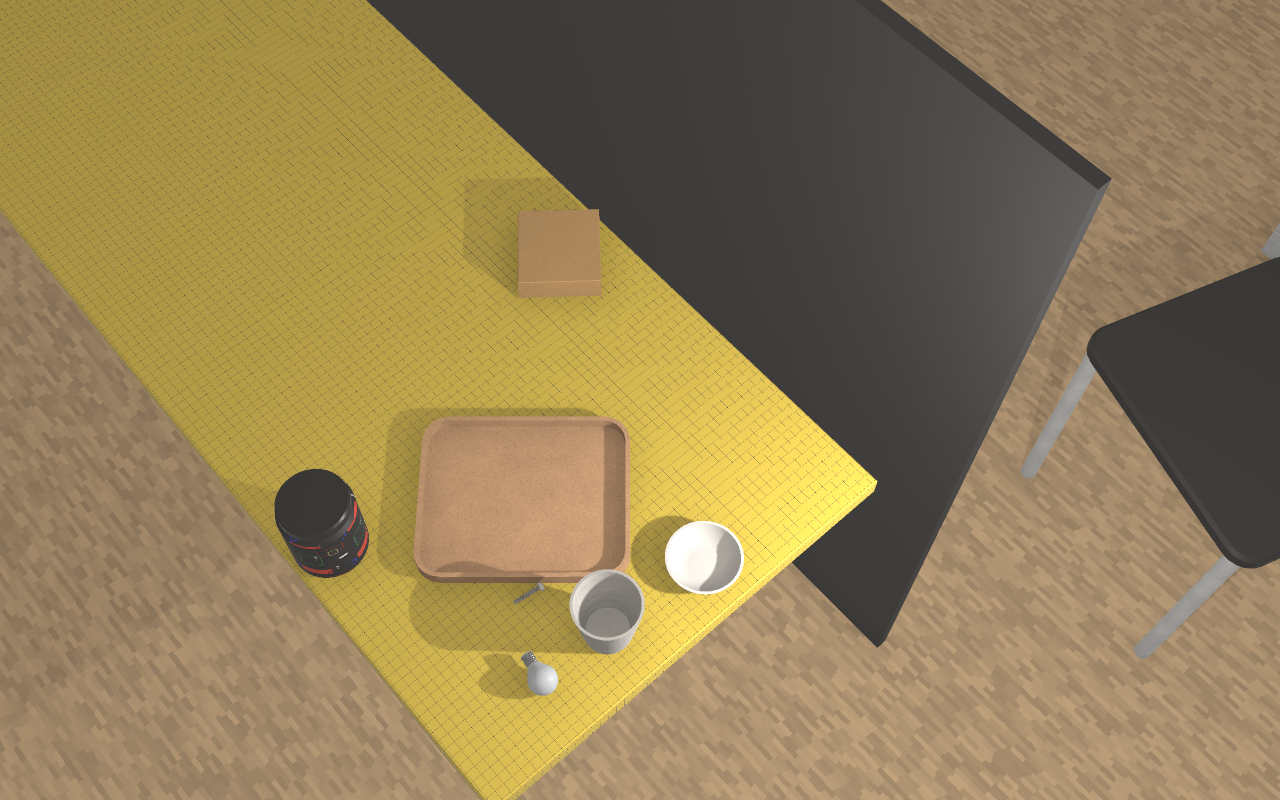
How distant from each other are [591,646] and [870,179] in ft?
2.009

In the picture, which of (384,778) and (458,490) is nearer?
(458,490)

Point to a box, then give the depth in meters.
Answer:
(559, 253), 1.674 meters

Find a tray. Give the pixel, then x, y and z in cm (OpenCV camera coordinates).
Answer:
[522,499], at (-13.0, 11.0, 155.1)

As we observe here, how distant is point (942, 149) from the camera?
146.2cm

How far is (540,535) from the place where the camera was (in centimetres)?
153.0

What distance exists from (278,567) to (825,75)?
1450mm

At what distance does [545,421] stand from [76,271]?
0.610 metres

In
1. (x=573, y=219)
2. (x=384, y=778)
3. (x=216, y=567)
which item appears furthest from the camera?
(x=216, y=567)

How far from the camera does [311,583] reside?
150.4 cm

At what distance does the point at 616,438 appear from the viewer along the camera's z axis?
1.589 m

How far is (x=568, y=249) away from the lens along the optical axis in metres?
1.677

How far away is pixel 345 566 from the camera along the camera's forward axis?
1490 millimetres

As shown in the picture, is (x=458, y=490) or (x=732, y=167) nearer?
(x=458, y=490)

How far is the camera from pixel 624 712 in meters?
2.396

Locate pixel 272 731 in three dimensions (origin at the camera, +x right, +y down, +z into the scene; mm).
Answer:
(-621, 560, 2374)

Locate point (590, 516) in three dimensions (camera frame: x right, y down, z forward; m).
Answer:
(-0.054, 0.128, 1.542)

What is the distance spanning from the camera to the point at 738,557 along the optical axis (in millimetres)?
1504

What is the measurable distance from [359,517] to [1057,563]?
150.6 cm
